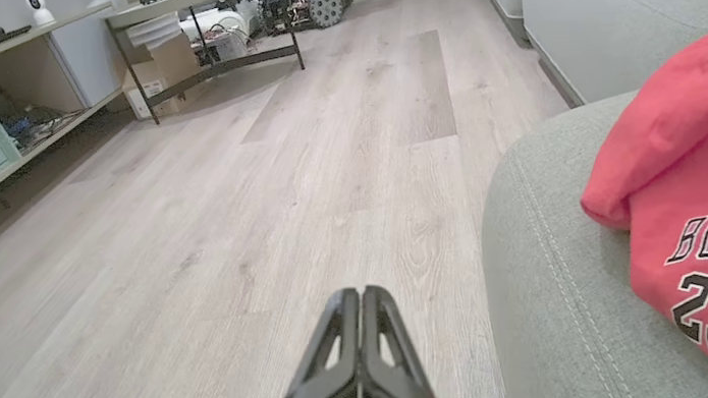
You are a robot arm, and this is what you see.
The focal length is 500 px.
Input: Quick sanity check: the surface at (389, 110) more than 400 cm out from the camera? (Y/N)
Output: N
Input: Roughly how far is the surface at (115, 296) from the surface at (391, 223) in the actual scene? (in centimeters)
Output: 64 cm
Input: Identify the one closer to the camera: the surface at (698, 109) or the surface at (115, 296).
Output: the surface at (698, 109)
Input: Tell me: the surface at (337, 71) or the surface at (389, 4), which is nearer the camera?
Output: the surface at (337, 71)
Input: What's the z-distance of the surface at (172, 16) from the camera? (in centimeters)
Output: 230 cm
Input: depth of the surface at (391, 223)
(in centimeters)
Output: 106 cm
